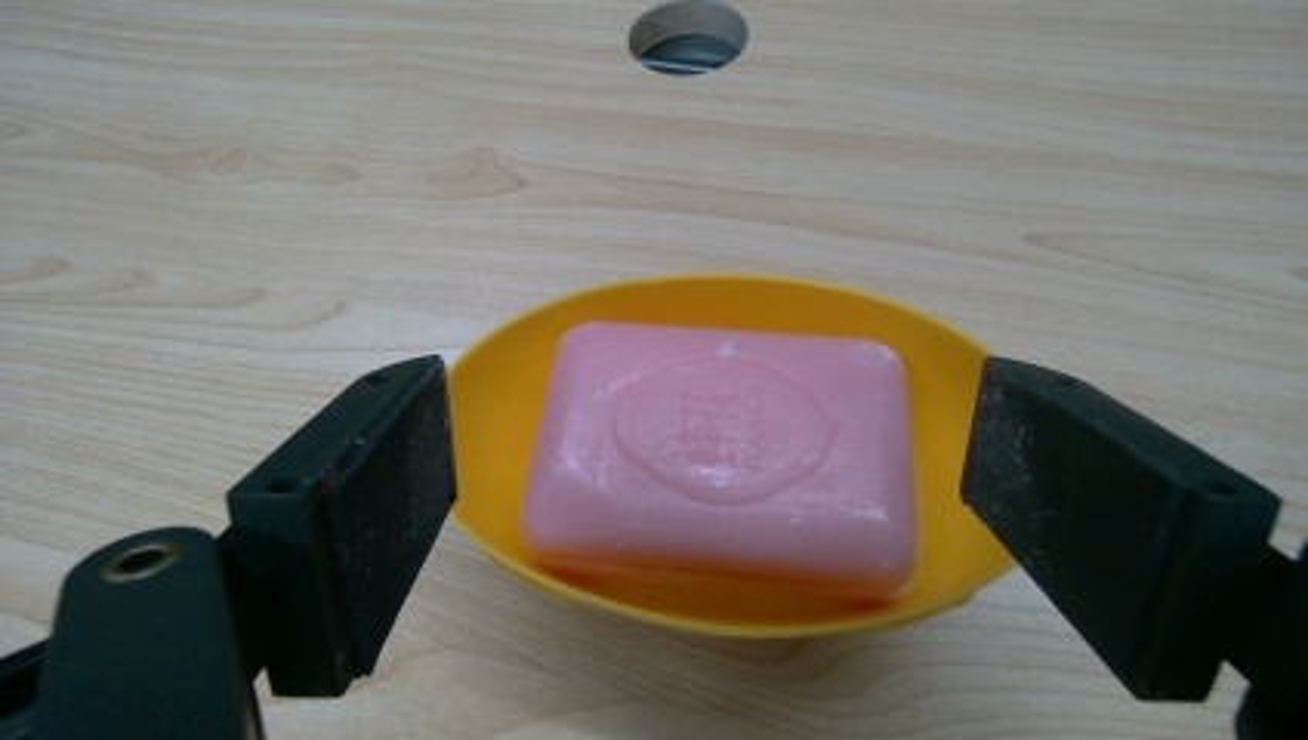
range to the yellow dish at [504, 402] (cm) ... 15.4
physical length of the pink soap at [720, 454] (cm) ... 7.5
the pink soap at [720, 454] camera range (cm) ... 13.3
